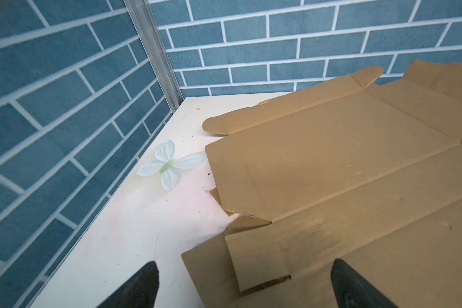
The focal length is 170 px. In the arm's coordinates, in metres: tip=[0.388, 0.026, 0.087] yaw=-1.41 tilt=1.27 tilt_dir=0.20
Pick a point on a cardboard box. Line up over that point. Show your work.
Cardboard box: at (353, 162)
Where the gripper would land: (250, 298)
Error right in the picture ~ 0.141 m
Error up in the picture ~ 0.136 m
Picture right, in the arm's axes = (cos(yaw), sin(yaw)) = (cos(-1.41), sin(-1.41)) = (0.160, -0.987)
Picture up, in the arm's axes = (-sin(yaw), cos(yaw)) = (0.987, 0.160)
Move = error right * picture right + error up * picture up = 0.141 * (0.160, -0.987) + 0.136 * (0.987, 0.160) = (0.157, -0.117) m
New position = tip + move = (0.388, 0.026) + (0.157, -0.117) = (0.545, -0.091) m
Length of the move = sqrt(0.157**2 + (-0.117)**2) = 0.196 m
Lined up already (within 0.02 m)? 0.196 >= 0.02, so no
